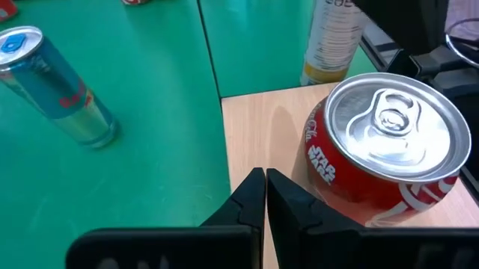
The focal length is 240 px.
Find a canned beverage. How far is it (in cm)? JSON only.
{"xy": [37, 73], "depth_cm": 20.4}
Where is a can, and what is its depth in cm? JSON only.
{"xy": [388, 134], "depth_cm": 9.9}
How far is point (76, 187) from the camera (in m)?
0.272
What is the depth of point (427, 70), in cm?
26.9
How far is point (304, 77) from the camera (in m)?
0.312
